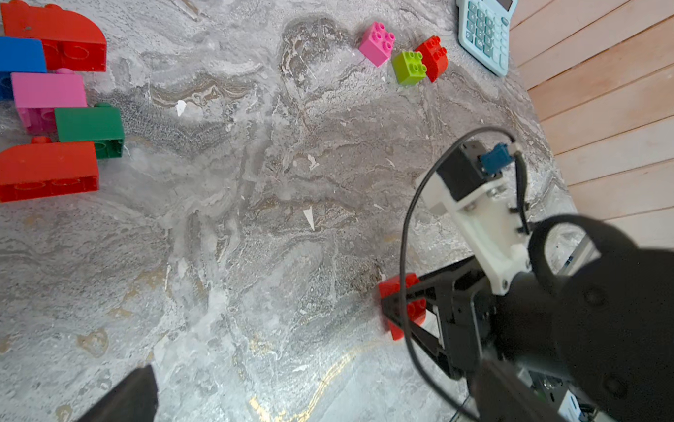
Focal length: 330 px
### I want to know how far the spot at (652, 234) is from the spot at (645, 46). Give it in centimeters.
Approximately 30.5 centimeters

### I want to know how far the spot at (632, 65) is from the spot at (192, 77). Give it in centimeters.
Approximately 68.2 centimeters

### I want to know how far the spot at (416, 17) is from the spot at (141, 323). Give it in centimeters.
Approximately 46.7 centimeters

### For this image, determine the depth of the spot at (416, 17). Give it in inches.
Approximately 17.9 inches

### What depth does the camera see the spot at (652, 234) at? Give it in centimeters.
Approximately 63.4 centimeters

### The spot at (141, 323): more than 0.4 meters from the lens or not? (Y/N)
N

